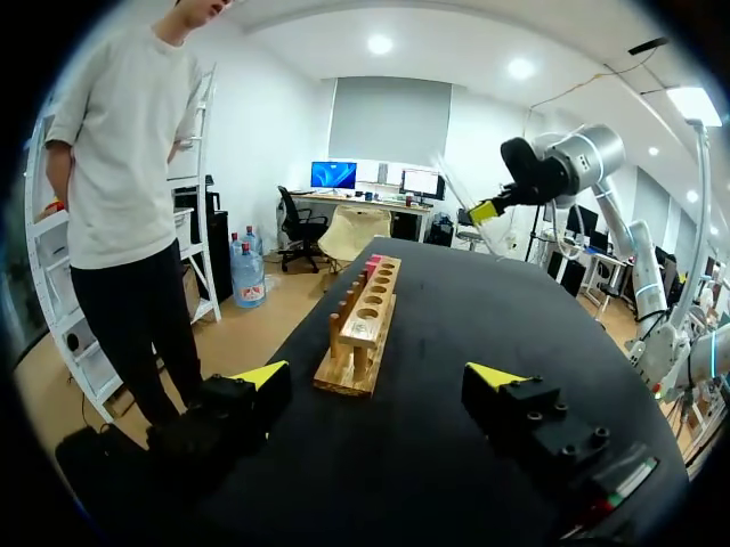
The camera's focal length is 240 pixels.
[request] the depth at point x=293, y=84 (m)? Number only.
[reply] 2.079
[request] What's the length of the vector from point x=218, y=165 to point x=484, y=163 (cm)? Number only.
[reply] 296.7
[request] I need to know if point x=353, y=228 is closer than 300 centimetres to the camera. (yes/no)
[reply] Yes.
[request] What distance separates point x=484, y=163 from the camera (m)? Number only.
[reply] 2.585
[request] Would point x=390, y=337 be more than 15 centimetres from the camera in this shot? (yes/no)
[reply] Yes.
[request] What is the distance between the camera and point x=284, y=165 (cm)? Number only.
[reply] 252.0
